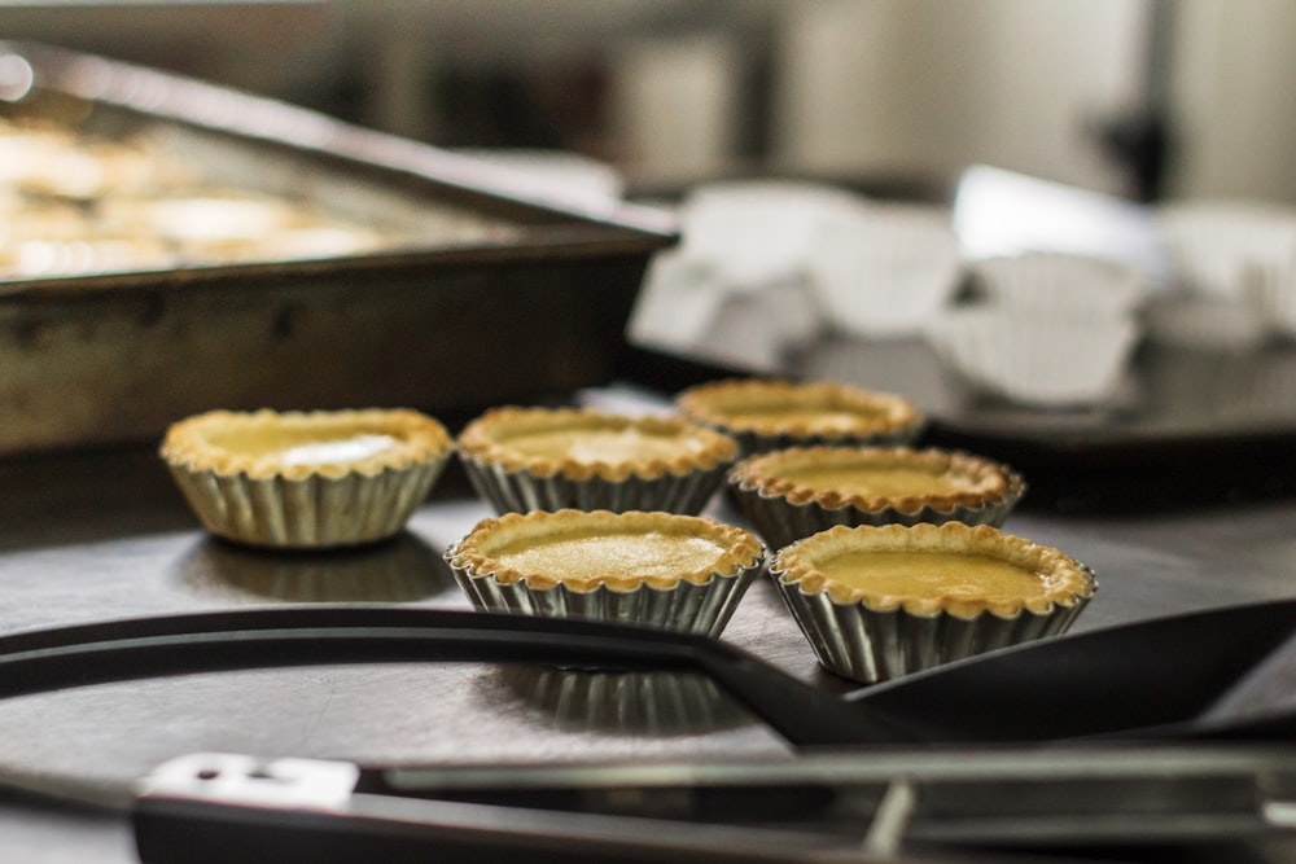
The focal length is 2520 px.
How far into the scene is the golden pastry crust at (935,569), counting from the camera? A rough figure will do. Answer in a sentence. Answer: The camera sees the golden pastry crust at (935,569) at a depth of 24 inches.
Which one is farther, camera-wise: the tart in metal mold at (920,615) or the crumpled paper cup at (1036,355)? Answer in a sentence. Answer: Comparing the crumpled paper cup at (1036,355) and the tart in metal mold at (920,615), the more distant object is the crumpled paper cup.
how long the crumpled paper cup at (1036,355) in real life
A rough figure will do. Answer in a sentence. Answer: From one end to the other, the crumpled paper cup at (1036,355) is roughly 3 inches.
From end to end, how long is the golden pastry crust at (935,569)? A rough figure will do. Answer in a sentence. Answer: Taking its longest dimension, the golden pastry crust at (935,569) measures about 3 inches.
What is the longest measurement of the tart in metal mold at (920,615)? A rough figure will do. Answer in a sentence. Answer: The length of the tart in metal mold at (920,615) is about 3 inches.
